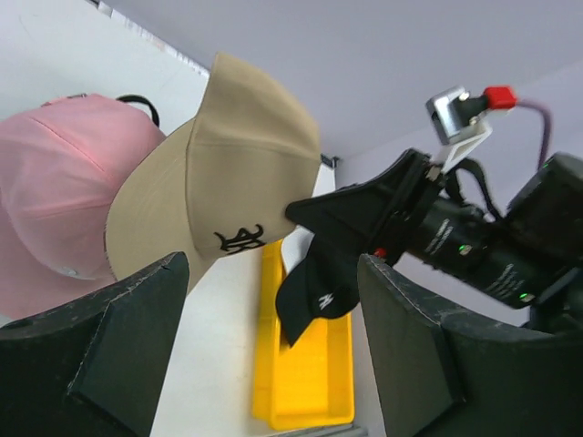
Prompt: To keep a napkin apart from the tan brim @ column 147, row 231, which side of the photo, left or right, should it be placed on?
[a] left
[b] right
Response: b

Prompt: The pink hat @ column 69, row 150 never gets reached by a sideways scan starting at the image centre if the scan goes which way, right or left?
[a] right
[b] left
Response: a

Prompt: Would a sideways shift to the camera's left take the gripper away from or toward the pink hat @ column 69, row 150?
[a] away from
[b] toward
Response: b

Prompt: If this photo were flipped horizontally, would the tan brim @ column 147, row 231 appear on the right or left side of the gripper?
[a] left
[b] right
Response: b

